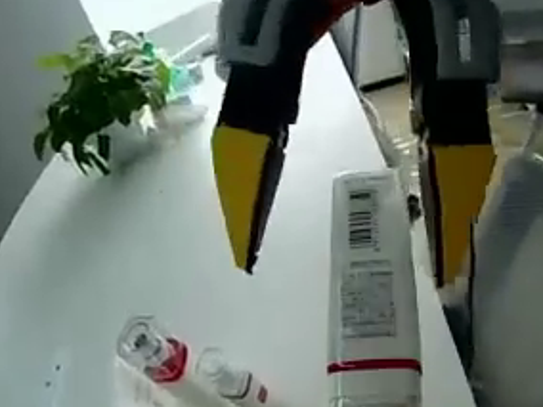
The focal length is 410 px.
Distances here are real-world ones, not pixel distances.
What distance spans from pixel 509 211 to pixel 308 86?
0.709 metres

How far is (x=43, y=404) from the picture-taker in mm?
521

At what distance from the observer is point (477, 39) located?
11.3cm

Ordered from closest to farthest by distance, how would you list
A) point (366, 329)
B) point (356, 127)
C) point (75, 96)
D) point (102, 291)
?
point (366, 329) → point (102, 291) → point (356, 127) → point (75, 96)

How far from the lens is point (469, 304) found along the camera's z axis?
1.181 ft

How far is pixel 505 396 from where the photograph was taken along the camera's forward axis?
0.959ft

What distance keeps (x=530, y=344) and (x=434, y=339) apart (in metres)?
0.108

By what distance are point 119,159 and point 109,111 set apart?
14.0 cm

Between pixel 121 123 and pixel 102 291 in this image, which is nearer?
pixel 102 291

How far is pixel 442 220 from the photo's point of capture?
11.9 cm

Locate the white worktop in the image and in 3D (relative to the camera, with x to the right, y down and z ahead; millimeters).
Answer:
(98, 304), at (-306, 163, 638)

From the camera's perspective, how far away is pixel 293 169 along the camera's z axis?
0.692 metres

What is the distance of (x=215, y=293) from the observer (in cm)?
54.3

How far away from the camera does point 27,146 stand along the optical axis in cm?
255.1

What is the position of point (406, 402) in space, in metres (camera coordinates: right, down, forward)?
(0.036, 0.055, 0.097)

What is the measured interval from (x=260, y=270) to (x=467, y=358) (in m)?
0.290

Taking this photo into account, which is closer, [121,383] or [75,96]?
[121,383]

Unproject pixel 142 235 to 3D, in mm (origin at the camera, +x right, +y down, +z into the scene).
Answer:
(-244, 55, 729)
